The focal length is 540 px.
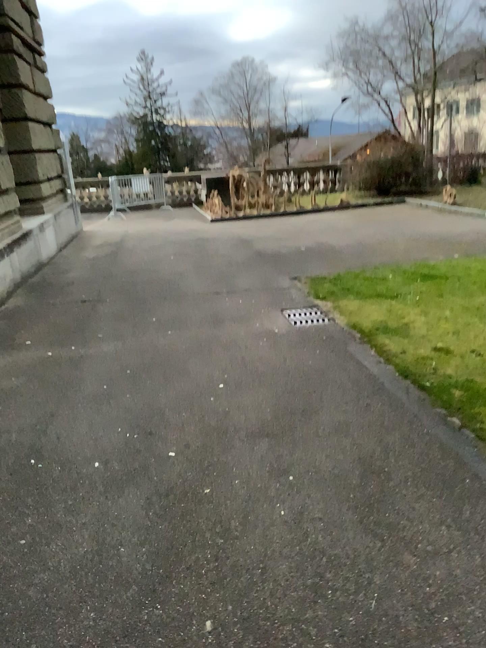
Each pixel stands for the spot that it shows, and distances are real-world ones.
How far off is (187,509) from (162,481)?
0.86 ft

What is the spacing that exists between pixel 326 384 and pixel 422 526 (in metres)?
1.40

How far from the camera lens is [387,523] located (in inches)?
85.9

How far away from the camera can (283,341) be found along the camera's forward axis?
429 cm

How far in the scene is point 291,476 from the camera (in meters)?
2.54

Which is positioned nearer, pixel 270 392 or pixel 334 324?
pixel 270 392

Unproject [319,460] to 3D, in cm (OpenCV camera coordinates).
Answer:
(38, 71, 266)

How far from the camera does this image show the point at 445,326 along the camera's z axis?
4242 millimetres

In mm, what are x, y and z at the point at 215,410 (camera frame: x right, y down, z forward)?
(-161, 559, 3230)

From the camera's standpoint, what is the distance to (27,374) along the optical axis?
12.6 feet

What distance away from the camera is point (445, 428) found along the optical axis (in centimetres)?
287

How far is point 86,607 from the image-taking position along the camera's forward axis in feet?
6.10

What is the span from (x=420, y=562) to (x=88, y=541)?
1.28 metres

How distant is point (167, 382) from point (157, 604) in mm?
1885

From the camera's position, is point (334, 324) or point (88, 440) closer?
point (88, 440)

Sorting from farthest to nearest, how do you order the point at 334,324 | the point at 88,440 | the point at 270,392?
the point at 334,324 → the point at 270,392 → the point at 88,440

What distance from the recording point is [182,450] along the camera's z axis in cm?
281

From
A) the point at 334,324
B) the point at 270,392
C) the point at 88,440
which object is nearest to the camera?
the point at 88,440

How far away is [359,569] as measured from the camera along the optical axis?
1959mm

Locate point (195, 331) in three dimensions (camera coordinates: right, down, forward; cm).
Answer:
(-40, 13, 461)

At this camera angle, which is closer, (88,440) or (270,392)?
(88,440)

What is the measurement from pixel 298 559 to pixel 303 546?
7 centimetres

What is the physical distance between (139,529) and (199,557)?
31 cm
